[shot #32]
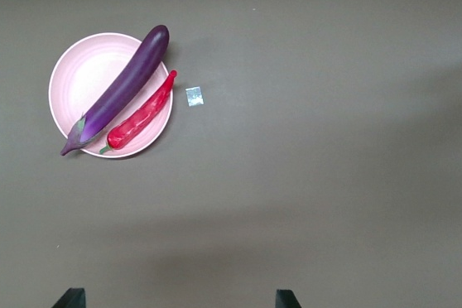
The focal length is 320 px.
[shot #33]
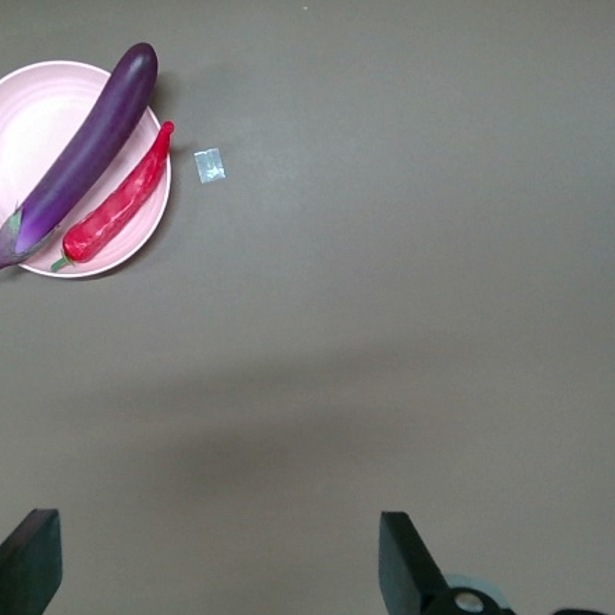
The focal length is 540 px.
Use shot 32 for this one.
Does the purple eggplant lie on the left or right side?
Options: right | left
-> left
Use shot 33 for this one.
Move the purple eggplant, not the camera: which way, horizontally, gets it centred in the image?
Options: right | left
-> right
